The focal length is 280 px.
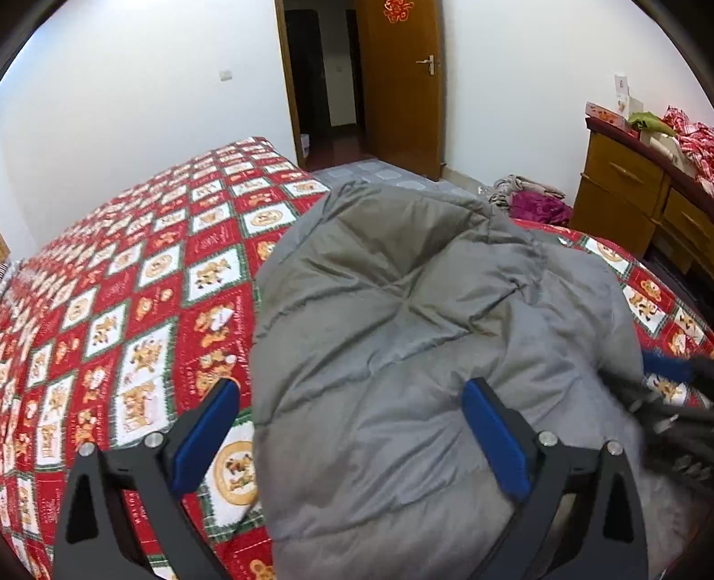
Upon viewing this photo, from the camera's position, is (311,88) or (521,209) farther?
(311,88)

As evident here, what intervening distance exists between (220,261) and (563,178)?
1772 mm

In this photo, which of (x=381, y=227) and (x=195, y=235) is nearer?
(x=381, y=227)

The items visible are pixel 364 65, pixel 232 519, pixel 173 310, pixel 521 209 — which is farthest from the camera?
pixel 364 65

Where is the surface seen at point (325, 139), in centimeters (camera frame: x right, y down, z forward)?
(-41.8, -205.5, 337.8)

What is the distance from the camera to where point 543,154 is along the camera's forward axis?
4.189ft

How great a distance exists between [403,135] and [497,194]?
45.66 inches

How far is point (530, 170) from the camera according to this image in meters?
1.423

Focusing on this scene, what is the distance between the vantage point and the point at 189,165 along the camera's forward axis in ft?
3.135

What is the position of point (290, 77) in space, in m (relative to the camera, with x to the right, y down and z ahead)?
(-0.540, -1.818, 1.799)

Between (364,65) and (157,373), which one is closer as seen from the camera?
(157,373)

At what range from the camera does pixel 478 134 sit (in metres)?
1.688

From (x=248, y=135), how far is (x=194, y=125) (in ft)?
1.576

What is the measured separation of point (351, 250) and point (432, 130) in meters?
2.308

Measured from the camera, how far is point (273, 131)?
6.707 ft

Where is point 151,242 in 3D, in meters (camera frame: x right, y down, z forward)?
(-0.409, -0.101, 0.441)

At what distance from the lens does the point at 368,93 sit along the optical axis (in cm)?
235.5

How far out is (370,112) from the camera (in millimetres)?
2505

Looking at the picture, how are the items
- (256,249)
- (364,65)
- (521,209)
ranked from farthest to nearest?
(364,65)
(521,209)
(256,249)

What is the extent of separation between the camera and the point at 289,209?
458 mm

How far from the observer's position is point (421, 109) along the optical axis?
192.9 cm

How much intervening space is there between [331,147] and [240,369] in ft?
11.538

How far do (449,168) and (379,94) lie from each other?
104.4 cm
